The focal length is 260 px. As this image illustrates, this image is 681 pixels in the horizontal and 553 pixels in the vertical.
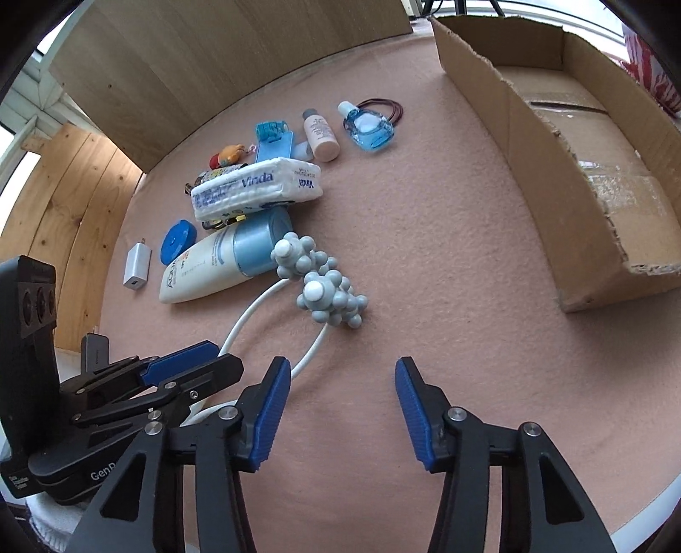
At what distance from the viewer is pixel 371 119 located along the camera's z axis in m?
0.160

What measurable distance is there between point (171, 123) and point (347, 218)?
0.421 m

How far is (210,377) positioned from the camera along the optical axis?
11.4cm

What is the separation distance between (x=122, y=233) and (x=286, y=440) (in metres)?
0.461

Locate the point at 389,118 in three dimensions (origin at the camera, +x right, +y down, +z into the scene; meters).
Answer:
(0.039, -0.142, 0.175)

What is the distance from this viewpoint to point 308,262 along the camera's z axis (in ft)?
0.390

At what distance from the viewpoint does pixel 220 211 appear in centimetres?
14.6

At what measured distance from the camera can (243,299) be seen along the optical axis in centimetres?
17.6

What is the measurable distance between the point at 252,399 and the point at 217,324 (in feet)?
0.374

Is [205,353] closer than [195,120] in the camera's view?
Yes

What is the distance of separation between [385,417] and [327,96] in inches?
11.42

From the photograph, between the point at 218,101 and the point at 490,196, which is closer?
the point at 490,196

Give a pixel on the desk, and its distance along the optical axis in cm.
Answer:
(446,238), 13.6 cm

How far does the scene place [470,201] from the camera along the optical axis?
0.446 ft

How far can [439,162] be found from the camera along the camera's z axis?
0.492ft

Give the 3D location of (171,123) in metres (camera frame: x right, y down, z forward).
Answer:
(-0.299, -0.301, 0.313)

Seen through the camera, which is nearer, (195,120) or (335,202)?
(335,202)

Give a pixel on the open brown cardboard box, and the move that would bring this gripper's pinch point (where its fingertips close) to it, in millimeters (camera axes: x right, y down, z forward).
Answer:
(549,169), offset (91, -92, -51)

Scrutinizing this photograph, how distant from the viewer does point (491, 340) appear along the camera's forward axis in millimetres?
113
